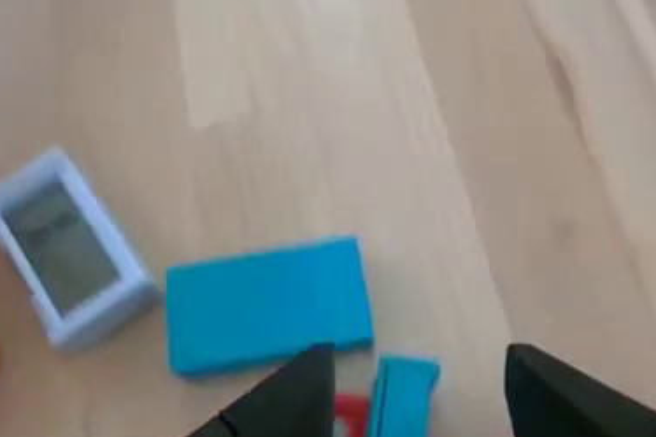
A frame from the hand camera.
The blue block at (265, 302) — how wide is it in reality, in metres? Round it.
0.03

How long is it, the blue block at (265, 302), in metres? Round it.
0.06

